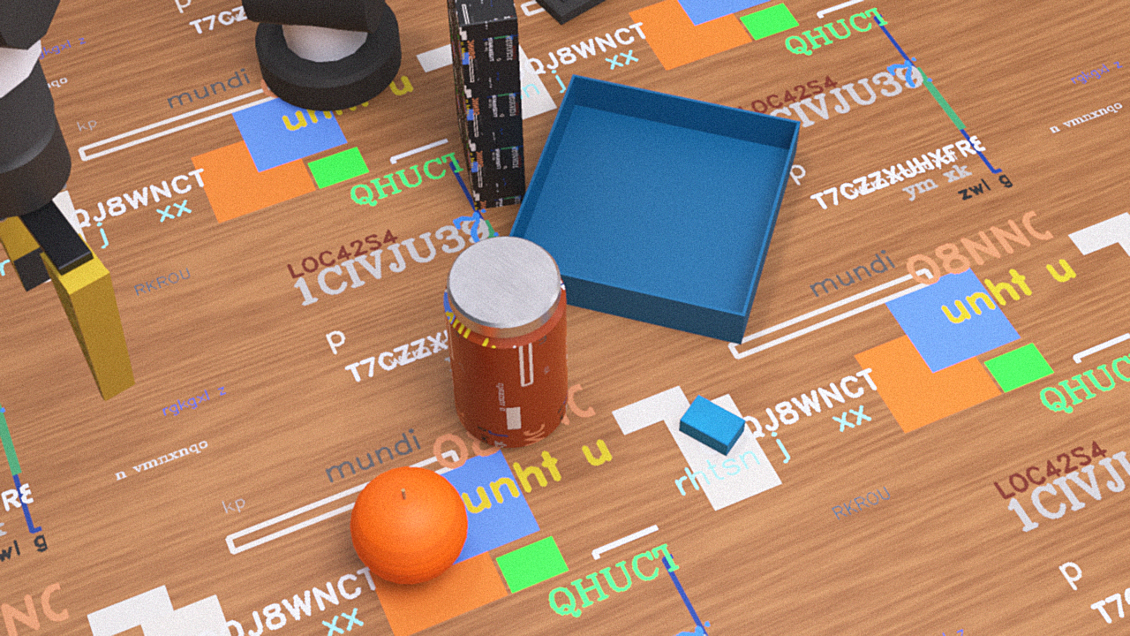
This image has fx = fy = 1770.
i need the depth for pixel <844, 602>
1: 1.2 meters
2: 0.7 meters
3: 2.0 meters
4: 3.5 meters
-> 1
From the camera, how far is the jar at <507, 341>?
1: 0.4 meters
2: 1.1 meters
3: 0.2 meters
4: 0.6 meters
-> 2
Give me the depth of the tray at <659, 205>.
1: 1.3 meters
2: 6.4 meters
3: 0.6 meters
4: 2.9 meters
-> 1
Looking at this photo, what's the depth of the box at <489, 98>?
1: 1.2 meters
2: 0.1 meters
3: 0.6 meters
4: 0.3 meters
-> 1
